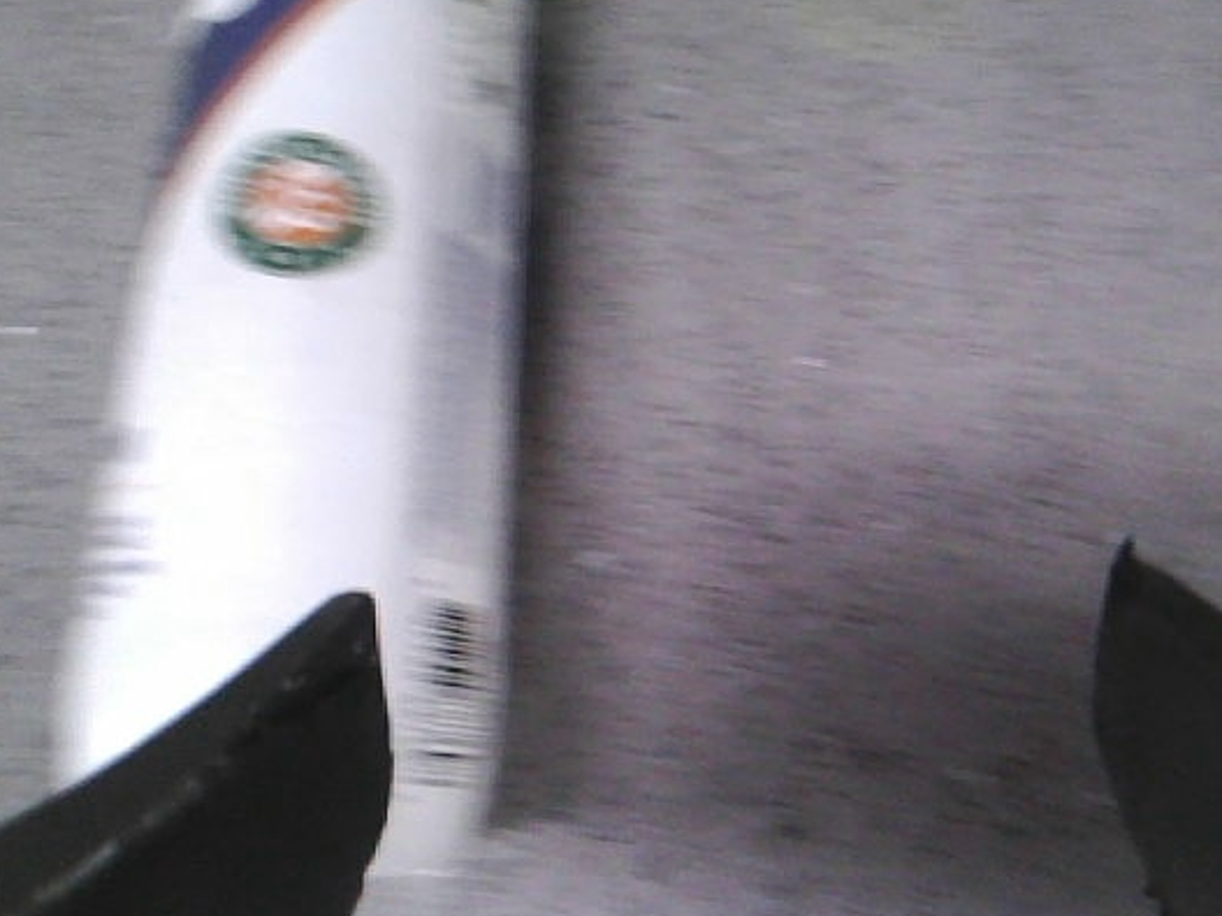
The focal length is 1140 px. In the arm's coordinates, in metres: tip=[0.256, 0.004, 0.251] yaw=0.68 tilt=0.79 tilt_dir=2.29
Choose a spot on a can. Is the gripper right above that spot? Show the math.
Can: pixel (314, 416)
Going straight down, the gripper lands at: (774, 773)
Gap right in the image ≈ -0.079 m
Gap up in the image ≈ 0.056 m
Image right, in the arm's axes = (cos(yaw), sin(yaw)) = (cos(0.68), sin(0.68)) = (0.778, 0.629)
Image up, in the arm's axes = (-sin(yaw), cos(yaw)) = (-0.629, 0.778)
Move = gap right · image right + gap up · image up = -0.079 · (0.778, 0.629) + 0.056 · (-0.629, 0.778) = (-0.097, -0.006) m
Goal = tip + move = (0.256, 0.004) + (-0.097, -0.006) = (0.159, -0.002) m
Length of the move = √((-0.097)² + (-0.006)²) = 0.097 m
Lined up (within 0.02 m)? 0.097 ≥ 0.02, so no
